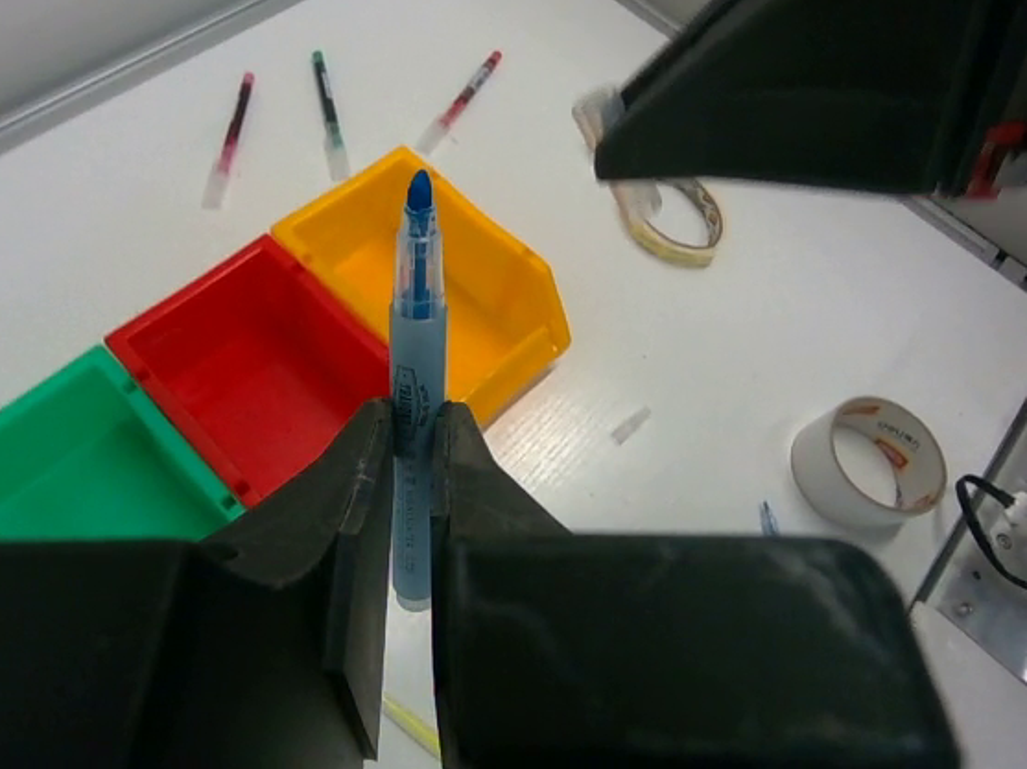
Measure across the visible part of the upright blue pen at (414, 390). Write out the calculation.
Real span ≈ 1.0 cm
Edges: (391, 390), (445, 390)
Apparent span = 445 - 391 = 54 px
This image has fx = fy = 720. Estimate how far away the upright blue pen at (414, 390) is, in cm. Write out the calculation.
Distance from the camera = focal length * real span / apparent span = 720 * 1.0 / 54 = 13.3 cm
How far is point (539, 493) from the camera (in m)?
0.480
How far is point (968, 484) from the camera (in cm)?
52.0
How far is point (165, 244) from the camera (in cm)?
53.4
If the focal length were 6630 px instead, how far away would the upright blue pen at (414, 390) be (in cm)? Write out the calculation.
Distance from the camera = focal length * real span / apparent span = 6630 * 1.0 / 54 = 122.8 cm
